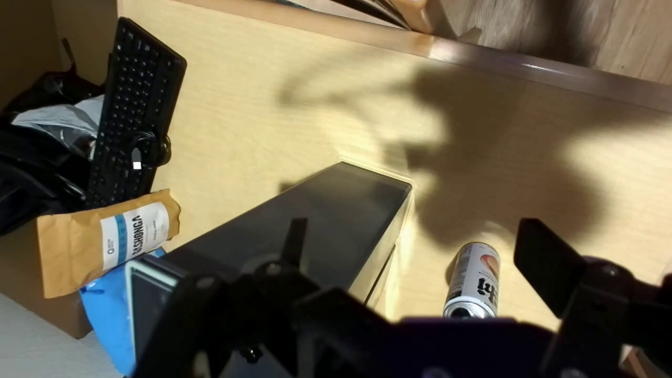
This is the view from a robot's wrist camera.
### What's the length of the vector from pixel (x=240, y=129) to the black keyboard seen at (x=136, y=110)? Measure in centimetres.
20.9

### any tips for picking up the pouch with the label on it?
pinch an edge gently, it's soft

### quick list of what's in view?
A black keyboard, a brown labelled pouch, a drinks-style can, a long dark-topped box, something blue, black bag-like material and parts of a black gripper on a pale wood surface.

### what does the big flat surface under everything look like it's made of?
light wood or wood laminate

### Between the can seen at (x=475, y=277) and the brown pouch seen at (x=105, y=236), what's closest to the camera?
can

